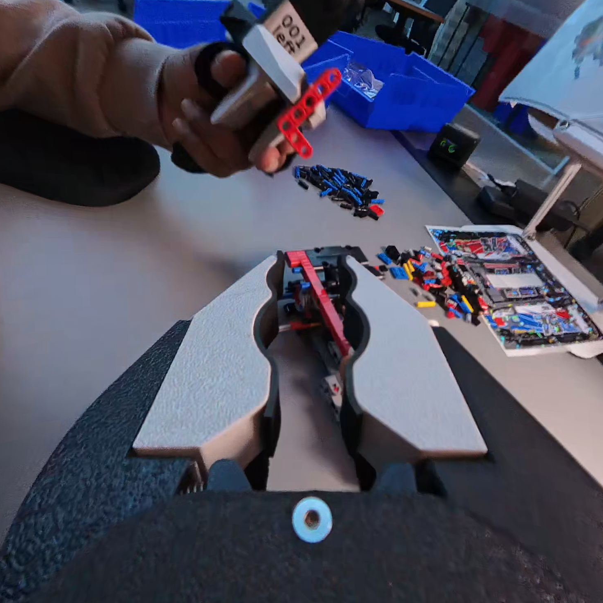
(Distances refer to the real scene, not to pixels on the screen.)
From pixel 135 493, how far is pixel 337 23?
32.6 cm

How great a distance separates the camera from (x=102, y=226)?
0.947 feet

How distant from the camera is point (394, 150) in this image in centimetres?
60.7

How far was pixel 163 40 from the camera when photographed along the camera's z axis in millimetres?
449

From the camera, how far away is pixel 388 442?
6.8 cm

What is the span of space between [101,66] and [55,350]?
227 mm

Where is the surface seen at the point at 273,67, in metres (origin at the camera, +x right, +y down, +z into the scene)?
(-0.014, -0.122, 0.167)

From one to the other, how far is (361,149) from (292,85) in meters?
0.44

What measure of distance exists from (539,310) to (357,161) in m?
0.34

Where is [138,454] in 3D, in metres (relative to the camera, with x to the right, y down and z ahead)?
(-0.030, 0.029, 0.065)

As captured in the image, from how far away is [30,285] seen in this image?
23.7 cm

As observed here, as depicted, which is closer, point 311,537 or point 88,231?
point 311,537

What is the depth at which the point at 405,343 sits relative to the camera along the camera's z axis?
8.7 centimetres

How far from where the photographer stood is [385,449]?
0.07 meters

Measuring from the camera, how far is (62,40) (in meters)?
0.26

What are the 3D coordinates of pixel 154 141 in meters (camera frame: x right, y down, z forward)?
(-0.127, -0.140, 0.290)

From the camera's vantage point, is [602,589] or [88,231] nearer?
[602,589]

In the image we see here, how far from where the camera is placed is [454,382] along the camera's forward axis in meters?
0.08

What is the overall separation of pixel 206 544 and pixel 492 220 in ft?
1.99

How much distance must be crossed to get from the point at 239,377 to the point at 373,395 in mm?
31
